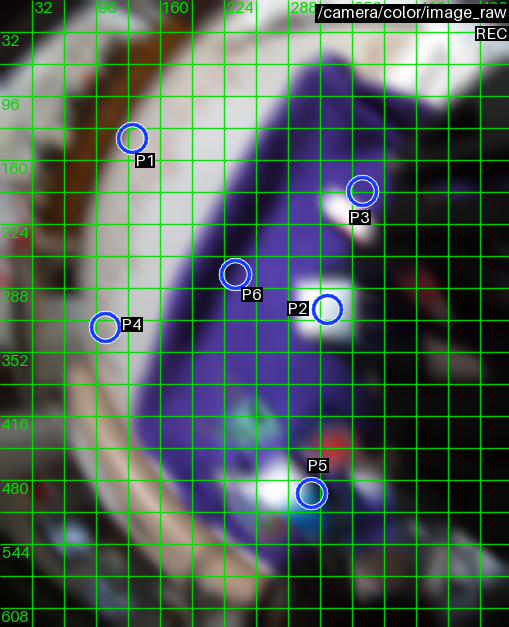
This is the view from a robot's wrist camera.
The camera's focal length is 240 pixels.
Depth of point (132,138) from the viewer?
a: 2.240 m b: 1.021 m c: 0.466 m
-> b
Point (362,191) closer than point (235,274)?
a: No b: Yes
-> b
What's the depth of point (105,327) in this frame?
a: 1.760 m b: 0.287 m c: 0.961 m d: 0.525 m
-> b
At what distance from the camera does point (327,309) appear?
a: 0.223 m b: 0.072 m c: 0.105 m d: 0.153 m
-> c
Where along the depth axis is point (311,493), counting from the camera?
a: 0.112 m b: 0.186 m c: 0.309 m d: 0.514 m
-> a
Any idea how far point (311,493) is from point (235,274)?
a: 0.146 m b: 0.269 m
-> a
